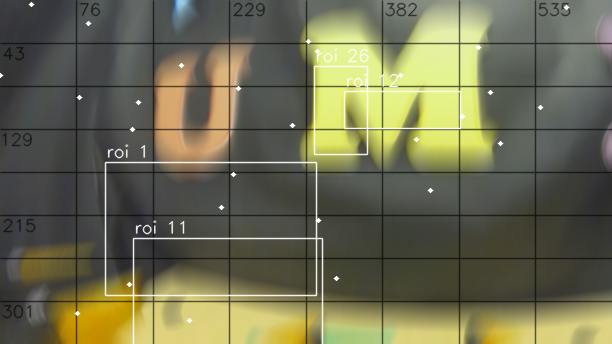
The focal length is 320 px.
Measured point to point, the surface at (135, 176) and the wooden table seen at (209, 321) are 481 mm apart.
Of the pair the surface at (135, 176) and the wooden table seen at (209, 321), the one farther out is the surface at (135, 176).
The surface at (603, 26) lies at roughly 330 mm from the camera.
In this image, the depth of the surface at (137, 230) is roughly 825 mm.
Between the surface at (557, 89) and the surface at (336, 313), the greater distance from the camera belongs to the surface at (336, 313).
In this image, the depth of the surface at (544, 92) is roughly 408 mm.
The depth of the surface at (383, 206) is 533 mm.
